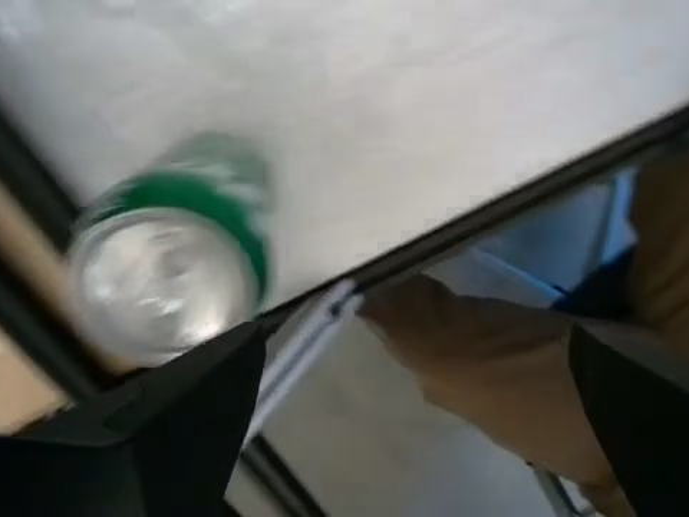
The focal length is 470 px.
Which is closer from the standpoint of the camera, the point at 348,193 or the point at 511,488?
the point at 348,193

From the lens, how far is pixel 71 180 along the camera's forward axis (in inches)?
9.96

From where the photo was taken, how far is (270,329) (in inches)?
11.18

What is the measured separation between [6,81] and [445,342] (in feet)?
1.934

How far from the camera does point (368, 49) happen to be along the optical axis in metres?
0.238

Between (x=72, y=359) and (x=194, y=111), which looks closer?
(x=194, y=111)

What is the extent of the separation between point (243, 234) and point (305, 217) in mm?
88

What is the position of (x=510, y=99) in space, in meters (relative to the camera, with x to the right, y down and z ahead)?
(0.092, -0.088, 0.254)

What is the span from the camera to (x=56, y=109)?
0.238 m

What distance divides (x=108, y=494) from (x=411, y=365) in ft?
2.280

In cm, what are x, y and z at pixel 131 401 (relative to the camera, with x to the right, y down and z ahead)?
(-3.1, 2.1, 6.9)

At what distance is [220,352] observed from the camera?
88 millimetres

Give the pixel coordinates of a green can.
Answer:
[168,266]

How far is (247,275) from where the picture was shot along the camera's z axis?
19.1cm

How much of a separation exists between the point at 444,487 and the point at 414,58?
154.0cm

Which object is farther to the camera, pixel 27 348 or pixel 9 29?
pixel 27 348

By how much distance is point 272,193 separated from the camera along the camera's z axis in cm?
26.5

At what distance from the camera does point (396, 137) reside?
25.8cm
